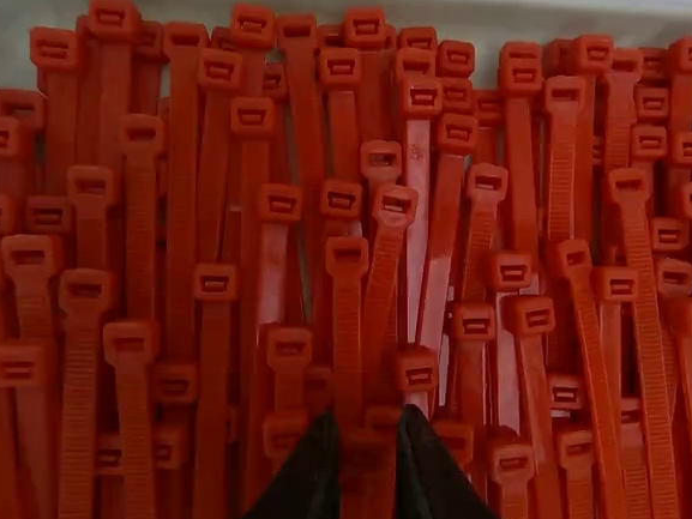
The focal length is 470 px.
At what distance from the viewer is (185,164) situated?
10.0 centimetres

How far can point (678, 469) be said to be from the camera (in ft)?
0.344

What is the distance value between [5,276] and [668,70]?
15.7 cm

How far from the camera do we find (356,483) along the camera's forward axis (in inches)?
3.88

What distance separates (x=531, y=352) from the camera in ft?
0.333

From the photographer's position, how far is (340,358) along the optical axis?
9.9 cm

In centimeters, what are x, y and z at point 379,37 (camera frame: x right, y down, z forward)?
(0.8, -5.0, 10.4)

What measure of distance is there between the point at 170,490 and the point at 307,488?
0.132ft

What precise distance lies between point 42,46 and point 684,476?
0.559 feet

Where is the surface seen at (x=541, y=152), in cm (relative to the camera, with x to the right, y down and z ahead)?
(4.7, -2.5, 10.9)

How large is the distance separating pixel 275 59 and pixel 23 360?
0.079m

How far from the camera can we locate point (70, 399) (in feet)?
0.303

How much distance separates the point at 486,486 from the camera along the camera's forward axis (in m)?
0.062

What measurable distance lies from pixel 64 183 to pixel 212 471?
2.63 inches

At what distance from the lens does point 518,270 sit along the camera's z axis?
0.332 feet

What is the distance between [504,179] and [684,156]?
0.151ft

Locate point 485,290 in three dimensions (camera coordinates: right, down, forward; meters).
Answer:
(0.031, 0.007, 0.104)

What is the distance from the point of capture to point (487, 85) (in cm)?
11.5
